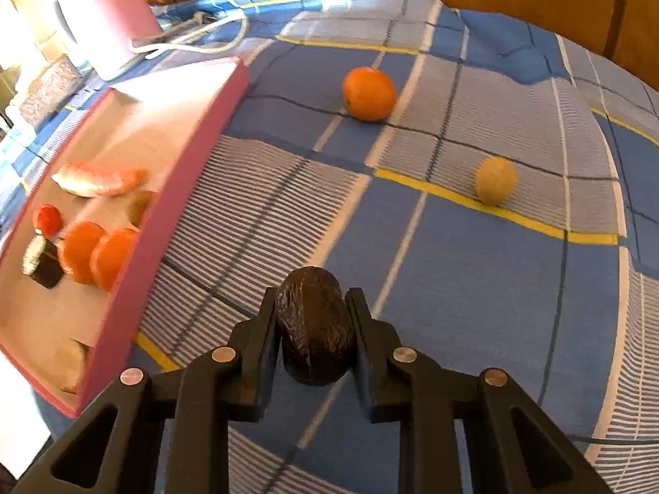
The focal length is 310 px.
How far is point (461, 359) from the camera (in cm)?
11.4
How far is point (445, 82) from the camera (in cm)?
22.5
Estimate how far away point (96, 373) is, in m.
0.108
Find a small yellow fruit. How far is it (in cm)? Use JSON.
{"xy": [494, 180], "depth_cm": 14.8}
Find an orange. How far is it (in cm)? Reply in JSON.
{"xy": [370, 95], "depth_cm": 19.3}
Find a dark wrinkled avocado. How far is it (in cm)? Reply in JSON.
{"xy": [318, 340], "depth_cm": 9.0}
